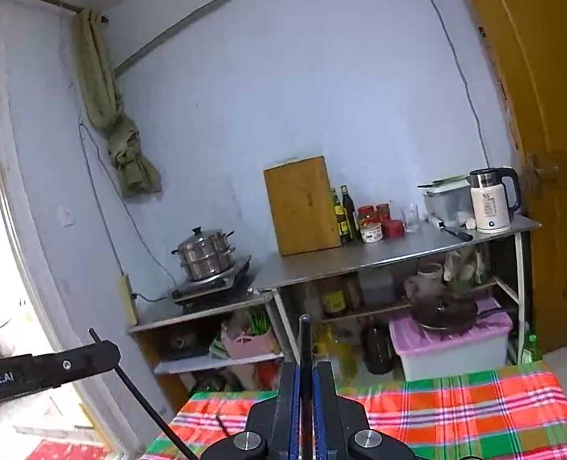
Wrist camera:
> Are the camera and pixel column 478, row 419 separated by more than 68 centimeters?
no
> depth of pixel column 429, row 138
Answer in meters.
That's 1.524 meters.
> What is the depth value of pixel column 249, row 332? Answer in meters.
That's 1.388 meters.
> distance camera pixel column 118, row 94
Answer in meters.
I'd say 1.589 meters.
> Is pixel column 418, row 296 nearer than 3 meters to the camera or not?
yes
